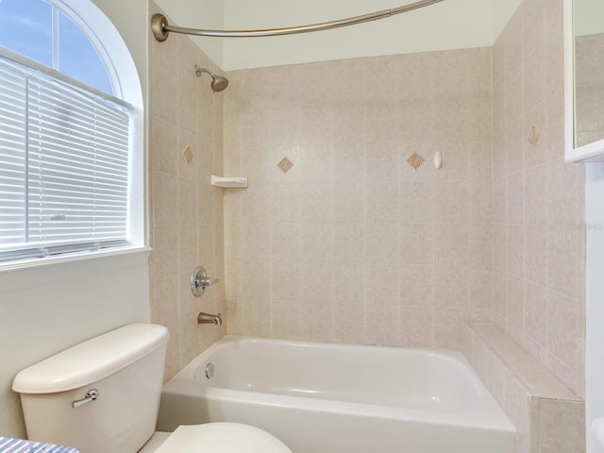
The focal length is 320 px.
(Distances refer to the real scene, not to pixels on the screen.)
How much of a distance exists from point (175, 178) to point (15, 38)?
2.45ft

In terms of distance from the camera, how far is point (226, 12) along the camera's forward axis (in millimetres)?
2184

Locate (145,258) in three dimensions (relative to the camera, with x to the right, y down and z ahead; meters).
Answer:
(-0.67, 0.14, 1.37)

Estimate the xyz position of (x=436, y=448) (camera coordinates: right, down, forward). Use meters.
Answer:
(0.51, 0.85, 1.21)

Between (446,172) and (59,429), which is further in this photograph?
(446,172)

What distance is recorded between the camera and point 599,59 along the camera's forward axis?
88cm

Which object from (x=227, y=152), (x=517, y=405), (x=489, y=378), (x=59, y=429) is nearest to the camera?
(x=59, y=429)

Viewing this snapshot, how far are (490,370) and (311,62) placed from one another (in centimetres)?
200

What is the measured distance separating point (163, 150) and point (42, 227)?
64 centimetres

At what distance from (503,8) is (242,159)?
1.71 m

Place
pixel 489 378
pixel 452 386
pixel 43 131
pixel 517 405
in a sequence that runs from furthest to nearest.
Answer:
pixel 452 386 → pixel 489 378 → pixel 517 405 → pixel 43 131

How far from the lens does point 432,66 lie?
1.92m

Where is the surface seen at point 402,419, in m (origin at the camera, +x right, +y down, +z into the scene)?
(0.39, 0.75, 1.24)

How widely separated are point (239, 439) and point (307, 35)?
2.20 m

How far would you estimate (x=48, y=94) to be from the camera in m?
1.02

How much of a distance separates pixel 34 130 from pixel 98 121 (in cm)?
27

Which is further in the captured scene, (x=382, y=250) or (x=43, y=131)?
(x=382, y=250)

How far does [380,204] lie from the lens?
1980 millimetres

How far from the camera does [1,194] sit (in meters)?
0.90

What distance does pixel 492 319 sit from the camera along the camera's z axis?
6.18 ft

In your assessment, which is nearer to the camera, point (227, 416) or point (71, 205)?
point (71, 205)

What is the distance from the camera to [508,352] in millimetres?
1462

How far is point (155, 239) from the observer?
1.45m
